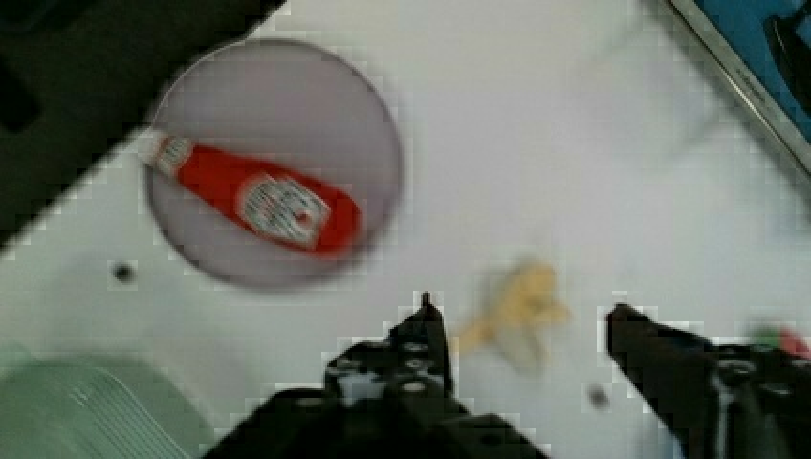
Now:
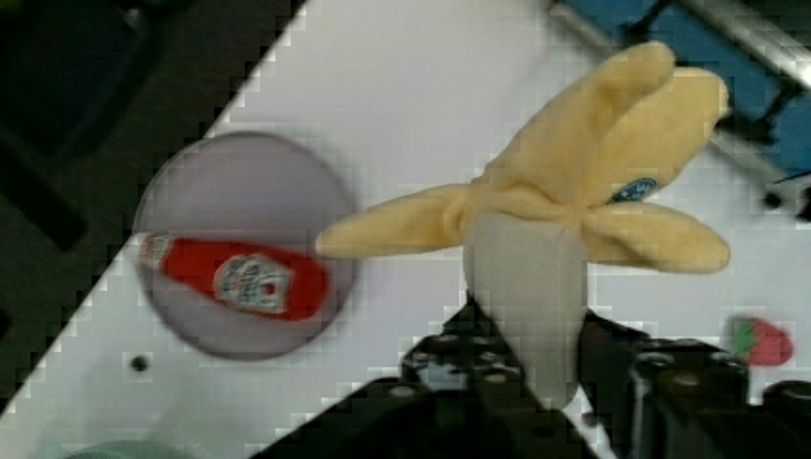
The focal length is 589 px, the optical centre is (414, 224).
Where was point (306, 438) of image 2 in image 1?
on the gripper
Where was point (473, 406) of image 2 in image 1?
on the gripper
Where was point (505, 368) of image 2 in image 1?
on the gripper
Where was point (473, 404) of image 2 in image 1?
on the gripper
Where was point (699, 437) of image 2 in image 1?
on the gripper
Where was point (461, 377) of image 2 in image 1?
on the gripper
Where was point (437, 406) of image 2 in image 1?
on the gripper
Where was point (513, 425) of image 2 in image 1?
on the gripper
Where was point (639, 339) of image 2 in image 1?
on the gripper
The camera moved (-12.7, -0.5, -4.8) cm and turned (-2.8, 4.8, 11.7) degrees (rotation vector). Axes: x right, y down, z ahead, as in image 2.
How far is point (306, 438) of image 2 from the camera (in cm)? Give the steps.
In image 1: it moves with the camera, so can't triangulate
Estimated depth ≈ 9.2 cm
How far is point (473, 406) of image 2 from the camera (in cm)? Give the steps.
In image 1: it moves with the camera, so can't triangulate
Estimated depth ≈ 10.4 cm
